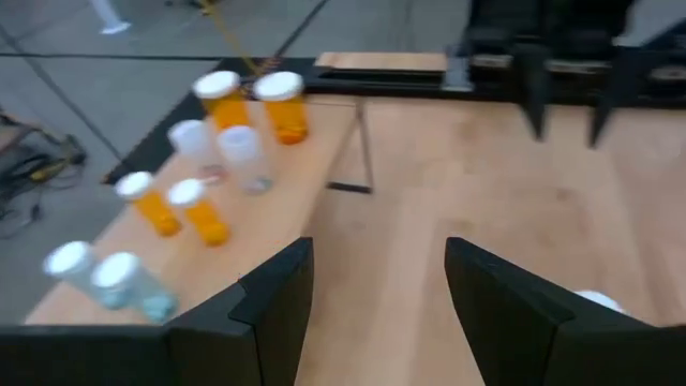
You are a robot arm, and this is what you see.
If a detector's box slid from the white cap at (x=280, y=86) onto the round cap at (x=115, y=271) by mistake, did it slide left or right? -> left
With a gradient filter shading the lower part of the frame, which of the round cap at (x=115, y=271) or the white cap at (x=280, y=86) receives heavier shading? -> the round cap
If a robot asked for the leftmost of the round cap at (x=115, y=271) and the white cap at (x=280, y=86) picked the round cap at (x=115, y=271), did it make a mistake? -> no
